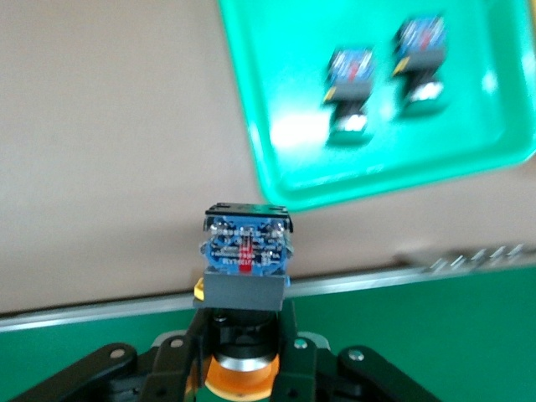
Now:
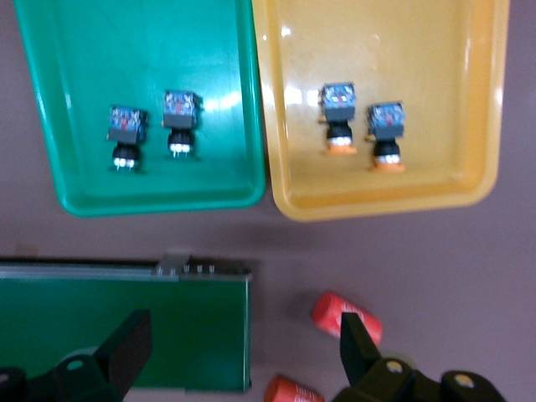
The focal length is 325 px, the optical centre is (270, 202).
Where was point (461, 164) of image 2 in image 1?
out of view
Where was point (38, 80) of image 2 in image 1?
[236, 37]
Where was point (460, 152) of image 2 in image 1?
out of view
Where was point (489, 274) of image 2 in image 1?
out of view
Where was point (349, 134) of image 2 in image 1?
out of view
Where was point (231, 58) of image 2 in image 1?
out of view
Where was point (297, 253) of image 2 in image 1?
out of view
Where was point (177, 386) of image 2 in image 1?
out of view
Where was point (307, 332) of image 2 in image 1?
out of view
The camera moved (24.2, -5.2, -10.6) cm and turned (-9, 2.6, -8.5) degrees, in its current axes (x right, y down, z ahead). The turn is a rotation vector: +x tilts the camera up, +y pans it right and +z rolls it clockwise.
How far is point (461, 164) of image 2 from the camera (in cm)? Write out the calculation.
In image 1: out of view, so can't triangulate
Depth by eye ≈ 40.1 cm
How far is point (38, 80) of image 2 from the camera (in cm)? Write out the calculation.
In image 1: (236, 37)
Lens distortion: small
With the camera's turn undone = (236, 37) rotated by (9, -2.6, 8.5) degrees = (248, -39)
Disparity in x = 248 - 38 = 210 px
Pixels from centre = 248 - 270 = -22 px
Depth = (focal length · move right - pixels from centre · move ahead) / disparity = (325 · 24.2 - (-22) · (-10.6)) / 210 = (7865 - 233.2) / 210 = 7631.8 / 210 = 36.3 cm
